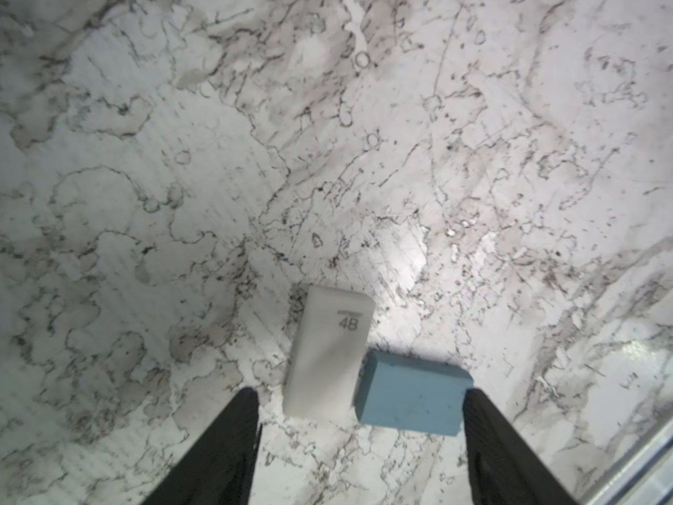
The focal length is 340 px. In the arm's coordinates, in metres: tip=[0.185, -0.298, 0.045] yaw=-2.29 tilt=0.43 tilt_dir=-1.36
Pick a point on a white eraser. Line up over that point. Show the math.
White eraser: at (328, 349)
Going straight down, the gripper lands at: (336, 357)
Error right in the image ≈ -0.003 m
Error up in the image ≈ 0.004 m
Image right, in the arm's axes = (cos(yaw), sin(yaw)) = (cos(-2.29), sin(-2.29)) = (-0.659, -0.752)
Image up, in the arm's axes = (-sin(yaw), cos(yaw)) = (0.752, -0.659)
Move = error right × image right + error up × image up = -0.003 × (-0.659, -0.752) + 0.004 × (0.752, -0.659) = (0.005, 0.000) m
Goal = tip + move = (0.185, -0.298) + (0.005, 0.000) = (0.190, -0.298) m
Distance to move = √(0.005² + 0.000²) = 0.005 m
Already lined up (within 0.02 m)? 0.005 < 0.02, so yes
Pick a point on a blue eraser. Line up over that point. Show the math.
Blue eraser: at (411, 393)
Going straight down, the gripper lands at: (336, 357)
Error right in the image ≈ 0.029 m
Error up in the image ≈ -0.018 m
Image right, in the arm's axes = (cos(yaw), sin(yaw)) = (cos(-2.29), sin(-2.29)) = (-0.659, -0.752)
Image up, in the arm's axes = (-sin(yaw), cos(yaw)) = (0.752, -0.659)
Move = error right × image right + error up × image up = 0.029 × (-0.659, -0.752) + (-0.018) × (0.752, -0.659) = (-0.033, -0.010) m
Goal = tip + move = (0.185, -0.298) + (-0.033, -0.010) = (0.152, -0.308) m
Distance to move = √((-0.033)² + (-0.010)²) = 0.034 m
Already lined up (within 0.02 m)? 0.034 ≥ 0.02, so no
